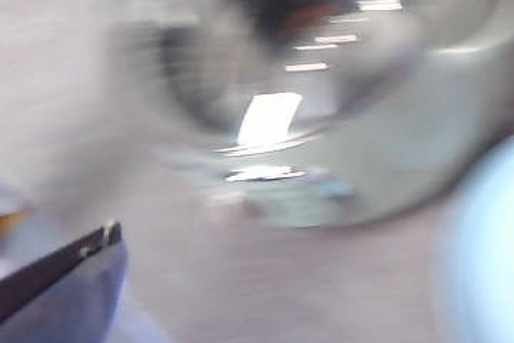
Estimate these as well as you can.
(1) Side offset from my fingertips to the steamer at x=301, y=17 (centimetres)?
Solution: Around 3.1 centimetres to the left.
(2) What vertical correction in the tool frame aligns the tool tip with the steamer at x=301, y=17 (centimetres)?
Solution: It's 3.8 centimetres down.
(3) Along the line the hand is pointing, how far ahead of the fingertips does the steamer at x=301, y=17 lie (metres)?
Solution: Around 0.379 metres forward.
